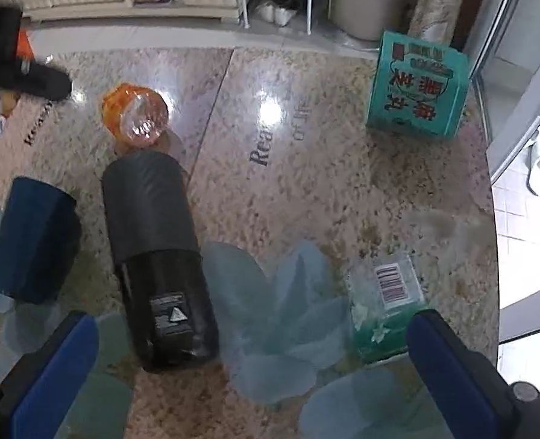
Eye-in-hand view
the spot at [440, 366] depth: 9.0 cm
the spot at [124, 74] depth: 45.3 cm
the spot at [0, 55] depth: 9.7 cm
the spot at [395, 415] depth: 27.1 cm
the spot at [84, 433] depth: 26.8 cm
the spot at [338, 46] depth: 150.5 cm
